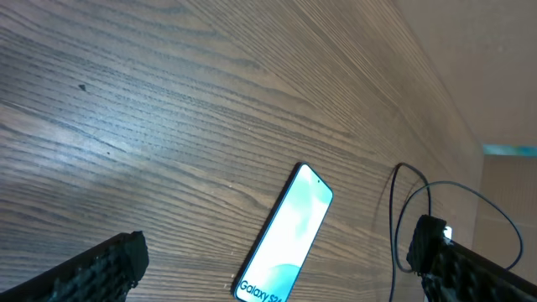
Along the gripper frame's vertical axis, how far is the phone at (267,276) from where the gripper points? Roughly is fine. Move 167 mm down.
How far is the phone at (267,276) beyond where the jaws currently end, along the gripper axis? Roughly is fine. Still 125 mm.
